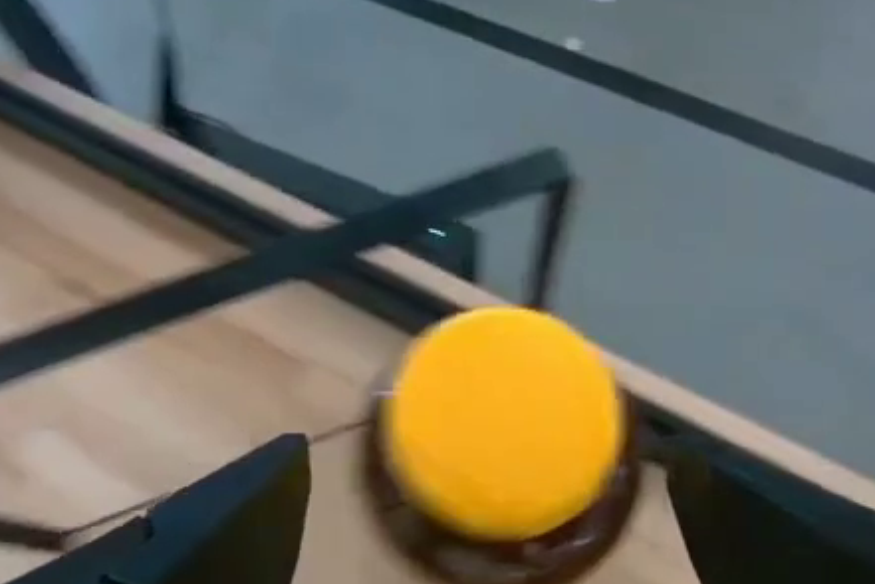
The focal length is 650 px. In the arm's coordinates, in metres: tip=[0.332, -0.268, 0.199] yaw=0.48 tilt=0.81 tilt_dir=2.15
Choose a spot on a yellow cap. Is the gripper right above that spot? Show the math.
Yellow cap: at (499, 424)
Going straight down, the gripper lands at: (499, 496)
Gap right in the picture ~ 0.000 m
Gap up in the picture ~ 0.016 m
Picture right, in the arm's axes = (cos(yaw), sin(yaw)) = (cos(0.48), sin(0.48)) = (0.887, 0.462)
Picture up, in the arm's axes = (-sin(yaw), cos(yaw)) = (-0.462, 0.887)
Move = gap right * picture right + gap up * picture up = 0.000 * (0.887, 0.462) + 0.016 * (-0.462, 0.887) = (-0.007, 0.014) m
Target = tip + move = (0.332, -0.268) + (-0.007, 0.014) = (0.325, -0.254) m
Length of the move = sqrt((-0.007)**2 + 0.014**2) = 0.016 m
Lined up (within 0.02 m)? 0.016 < 0.02, so yes
